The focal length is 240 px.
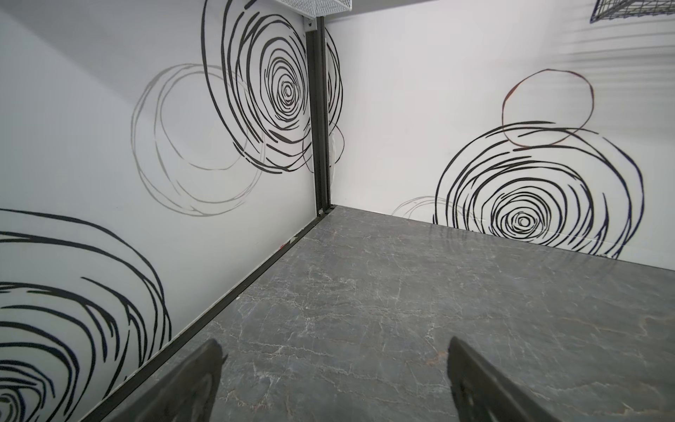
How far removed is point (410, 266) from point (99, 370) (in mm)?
402

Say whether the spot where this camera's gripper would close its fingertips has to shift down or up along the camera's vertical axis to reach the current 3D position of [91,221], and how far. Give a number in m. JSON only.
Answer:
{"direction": "up", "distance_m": 0.045}

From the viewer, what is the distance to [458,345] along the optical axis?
3.42 inches

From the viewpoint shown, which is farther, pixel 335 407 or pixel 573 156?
pixel 573 156

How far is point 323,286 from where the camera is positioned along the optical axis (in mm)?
343

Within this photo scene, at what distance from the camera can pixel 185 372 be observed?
0.073 metres

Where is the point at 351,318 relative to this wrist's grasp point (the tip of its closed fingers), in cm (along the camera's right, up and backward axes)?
(2.1, -6.9, -20.0)

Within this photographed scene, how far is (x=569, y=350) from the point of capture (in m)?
0.252

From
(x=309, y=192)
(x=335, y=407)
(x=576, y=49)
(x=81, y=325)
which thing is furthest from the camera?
(x=309, y=192)

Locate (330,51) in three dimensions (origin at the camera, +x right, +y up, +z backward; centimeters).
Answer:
(-1.2, 33.8, -52.3)

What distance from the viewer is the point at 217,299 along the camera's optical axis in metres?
0.379

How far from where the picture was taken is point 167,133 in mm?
280

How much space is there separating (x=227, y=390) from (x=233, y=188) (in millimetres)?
259

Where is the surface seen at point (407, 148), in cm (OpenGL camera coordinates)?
(16.0, 13.6, -52.1)

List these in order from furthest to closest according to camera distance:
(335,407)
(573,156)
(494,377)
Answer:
(573,156) > (335,407) > (494,377)

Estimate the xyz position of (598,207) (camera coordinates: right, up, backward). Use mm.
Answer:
(458, 12, -410)

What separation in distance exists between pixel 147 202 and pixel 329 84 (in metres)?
0.438

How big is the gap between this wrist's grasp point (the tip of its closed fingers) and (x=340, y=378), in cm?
17.1

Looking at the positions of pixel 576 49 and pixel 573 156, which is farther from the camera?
pixel 573 156

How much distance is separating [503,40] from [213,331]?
1.944 ft

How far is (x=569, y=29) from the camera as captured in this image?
1.168ft

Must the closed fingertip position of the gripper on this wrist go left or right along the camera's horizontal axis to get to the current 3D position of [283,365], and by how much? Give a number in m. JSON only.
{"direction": "left", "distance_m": 0.053}

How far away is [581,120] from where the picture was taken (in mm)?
385

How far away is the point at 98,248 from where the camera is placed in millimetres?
239

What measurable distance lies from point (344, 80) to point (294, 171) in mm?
224

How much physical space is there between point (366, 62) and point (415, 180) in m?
0.257
